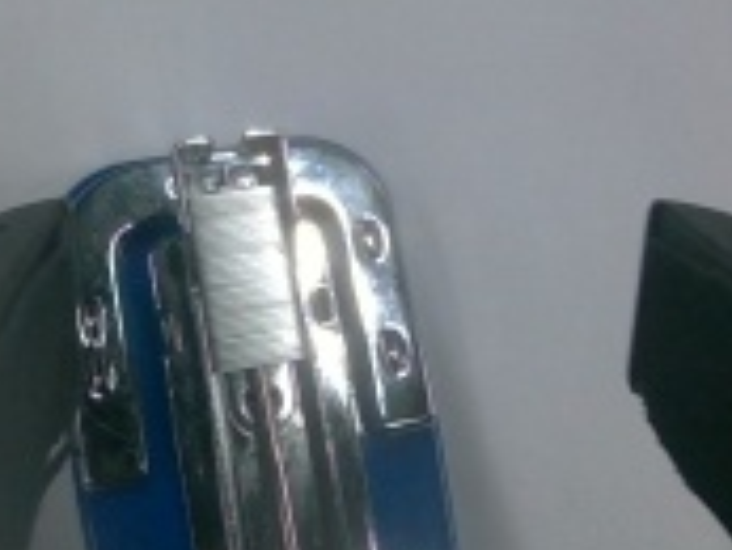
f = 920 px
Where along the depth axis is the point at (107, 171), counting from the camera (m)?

0.143 m

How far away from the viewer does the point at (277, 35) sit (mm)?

164 mm

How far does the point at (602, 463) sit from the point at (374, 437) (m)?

0.048 m

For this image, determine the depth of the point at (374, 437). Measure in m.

0.139 m

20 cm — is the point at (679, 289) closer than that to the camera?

yes

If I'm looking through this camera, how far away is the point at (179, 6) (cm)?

16.1 cm

